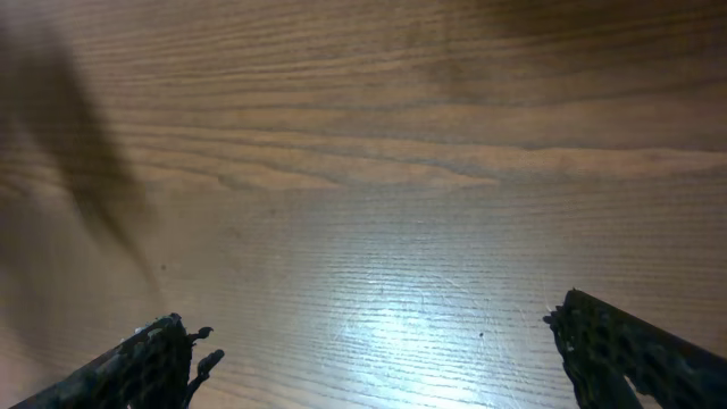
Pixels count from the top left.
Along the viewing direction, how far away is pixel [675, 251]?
0.207 m
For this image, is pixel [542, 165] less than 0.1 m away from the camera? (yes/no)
no
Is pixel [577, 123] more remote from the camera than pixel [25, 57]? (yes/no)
no
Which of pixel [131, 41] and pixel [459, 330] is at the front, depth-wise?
pixel [459, 330]
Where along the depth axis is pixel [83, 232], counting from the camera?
0.345 m
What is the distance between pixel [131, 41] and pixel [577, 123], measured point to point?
0.344 m
